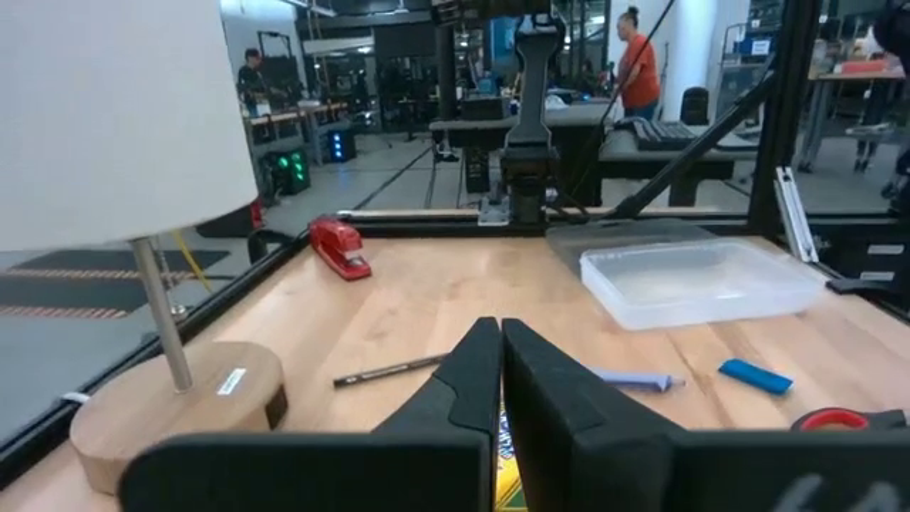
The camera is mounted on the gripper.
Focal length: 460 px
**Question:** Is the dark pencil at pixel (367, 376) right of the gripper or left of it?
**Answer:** left

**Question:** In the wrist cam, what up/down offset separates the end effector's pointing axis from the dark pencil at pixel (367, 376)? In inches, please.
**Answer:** down by 7.0

